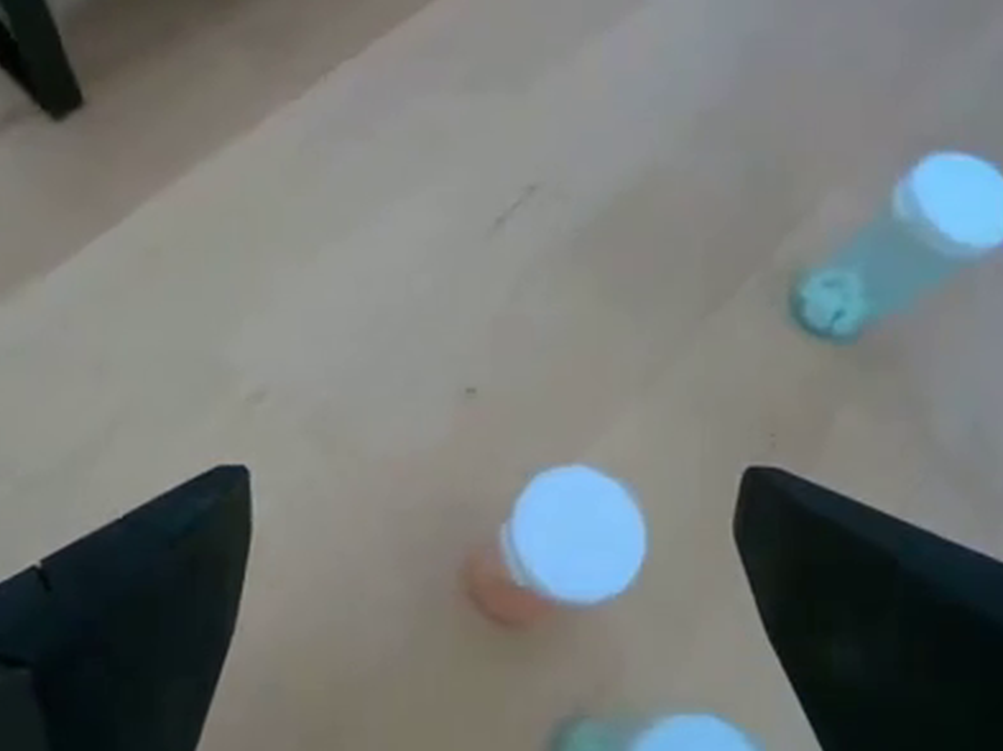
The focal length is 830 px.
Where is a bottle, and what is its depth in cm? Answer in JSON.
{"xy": [945, 226], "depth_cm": 19.5}
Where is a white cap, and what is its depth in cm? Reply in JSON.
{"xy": [575, 530], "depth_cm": 15.8}
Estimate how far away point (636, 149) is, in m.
0.27
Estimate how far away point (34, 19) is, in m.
0.21
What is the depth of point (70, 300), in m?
0.23
